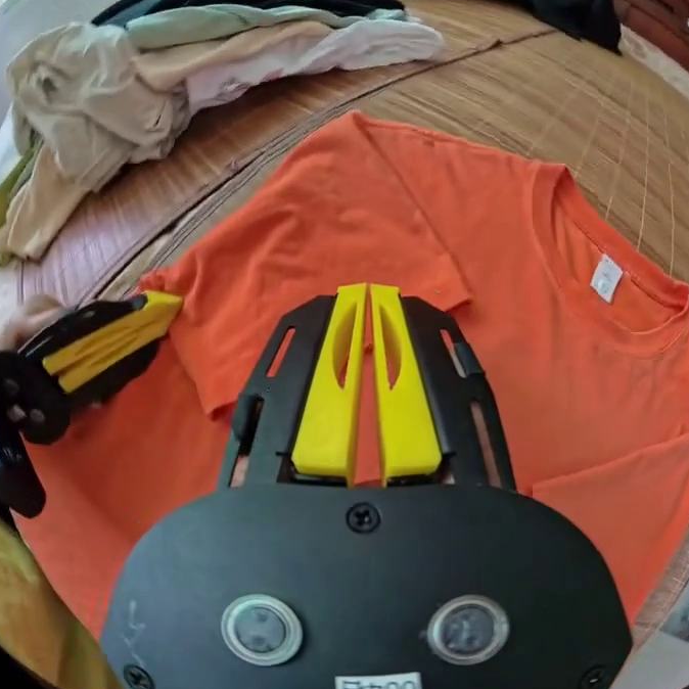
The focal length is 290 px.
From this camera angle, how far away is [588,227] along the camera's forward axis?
21.6cm

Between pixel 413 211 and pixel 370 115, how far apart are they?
16.3cm

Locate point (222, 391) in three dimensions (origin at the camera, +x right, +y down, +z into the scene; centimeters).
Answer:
(-9.5, 3.8, 21.4)

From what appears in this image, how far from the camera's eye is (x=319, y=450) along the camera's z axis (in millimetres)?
67

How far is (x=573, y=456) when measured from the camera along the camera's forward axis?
18.0cm

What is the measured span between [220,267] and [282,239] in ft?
0.192

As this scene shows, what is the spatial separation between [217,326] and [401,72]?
0.430 metres

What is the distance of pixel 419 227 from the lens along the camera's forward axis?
9.00 inches

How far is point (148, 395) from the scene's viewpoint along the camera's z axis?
0.714 feet

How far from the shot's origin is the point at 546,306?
0.676 feet

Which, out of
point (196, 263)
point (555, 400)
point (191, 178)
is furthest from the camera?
point (191, 178)

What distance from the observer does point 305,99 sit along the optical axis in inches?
11.33

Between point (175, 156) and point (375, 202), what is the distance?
290 millimetres

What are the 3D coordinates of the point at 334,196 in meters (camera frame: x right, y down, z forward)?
(-0.010, -0.125, 0.224)

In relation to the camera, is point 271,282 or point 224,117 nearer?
point 271,282

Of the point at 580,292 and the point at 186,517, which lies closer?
the point at 186,517

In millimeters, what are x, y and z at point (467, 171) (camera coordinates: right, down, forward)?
(125, -174, 238)

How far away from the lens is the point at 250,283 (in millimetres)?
223

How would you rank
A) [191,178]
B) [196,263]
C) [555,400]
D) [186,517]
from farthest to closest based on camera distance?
[191,178]
[196,263]
[555,400]
[186,517]

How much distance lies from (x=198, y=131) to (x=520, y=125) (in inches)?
17.55

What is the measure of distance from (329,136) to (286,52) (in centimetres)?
20.9

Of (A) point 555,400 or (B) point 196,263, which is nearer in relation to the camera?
(A) point 555,400

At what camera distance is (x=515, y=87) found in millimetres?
279
